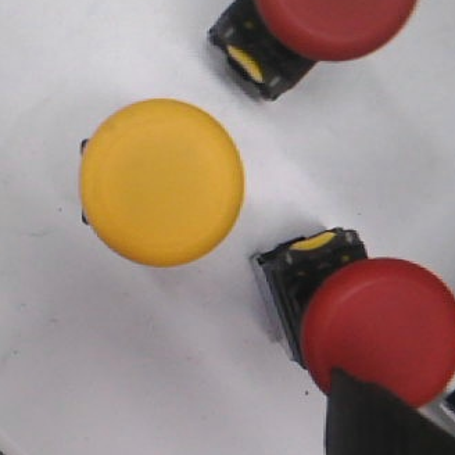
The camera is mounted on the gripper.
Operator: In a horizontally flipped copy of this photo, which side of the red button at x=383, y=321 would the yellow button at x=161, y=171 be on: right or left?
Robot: right
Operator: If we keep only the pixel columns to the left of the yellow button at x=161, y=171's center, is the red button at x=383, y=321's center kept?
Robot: no
